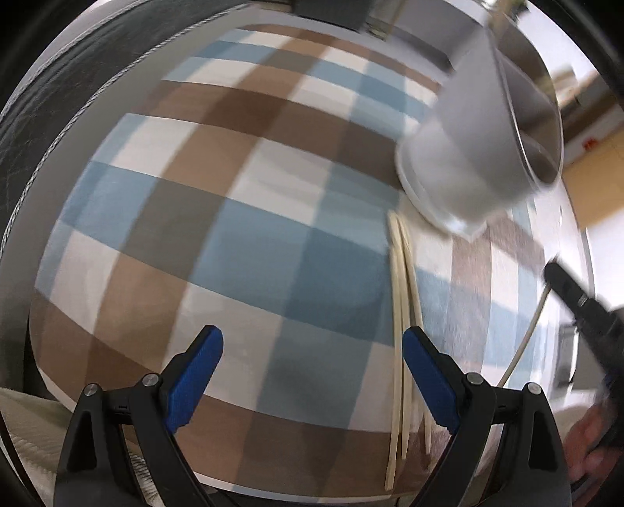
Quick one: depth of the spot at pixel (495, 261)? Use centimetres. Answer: 20.3 centimetres.
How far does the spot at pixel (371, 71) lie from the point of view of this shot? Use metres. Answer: 0.249 metres.
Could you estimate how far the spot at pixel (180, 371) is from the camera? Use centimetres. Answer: 7.2 centimetres.
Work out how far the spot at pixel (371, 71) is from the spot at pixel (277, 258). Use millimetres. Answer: 305 millimetres.
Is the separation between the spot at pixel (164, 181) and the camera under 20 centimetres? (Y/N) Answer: Y.
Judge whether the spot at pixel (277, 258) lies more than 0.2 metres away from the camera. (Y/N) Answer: N.
